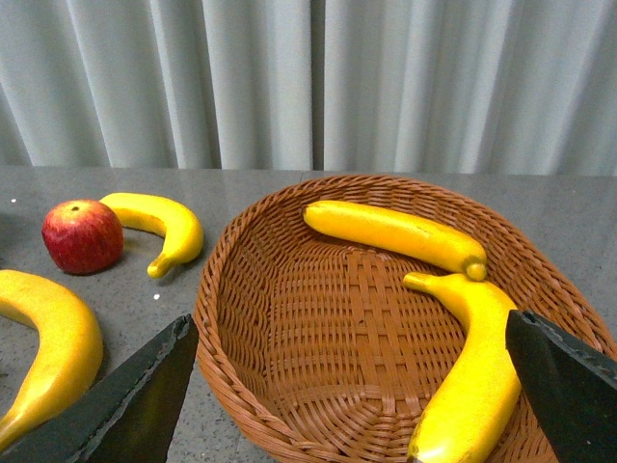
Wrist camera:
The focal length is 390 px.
Q: Depth to the curved banana at 473,377, please. Answer in a sentence.
A: Judging by eye, the curved banana at 473,377 is 21.2 cm from the camera.
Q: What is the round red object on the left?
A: A red apple
Q: What depth does the camera see the surface at 27,228 at? Answer in a sentence.
A: Along the camera's viewing axis, the surface at 27,228 is 46.7 cm out.
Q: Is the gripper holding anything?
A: No, the gripper's jaws are open and not holding anything.
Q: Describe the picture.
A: A brown woven basket with two bananas inside sits on a grey speckled surface, with an apple and more bananas to its left, a pale curtain behind and dark gripper jaws at the lower edges.
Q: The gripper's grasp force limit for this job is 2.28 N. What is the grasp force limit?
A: The grasp force limit is 2.28 N.
Q: depth from camera for the surface at 35,233
Answer in a sentence.
A: From the viewpoint of this photo, the surface at 35,233 is 45.5 cm away.
